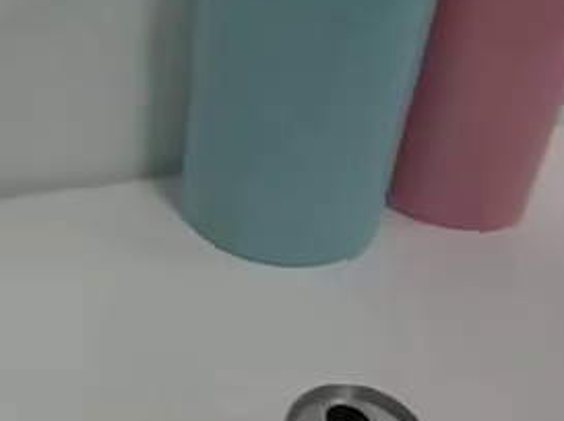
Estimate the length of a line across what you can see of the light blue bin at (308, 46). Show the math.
Actual size ≈ 14.2 cm
Edge pixels: (196, 52), (406, 104)
Size in the image = sqrt((406 - 196)^2 + (104 - 52)^2) = 216 px
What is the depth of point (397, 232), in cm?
63.2
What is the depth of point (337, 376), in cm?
47.2
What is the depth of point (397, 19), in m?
0.487
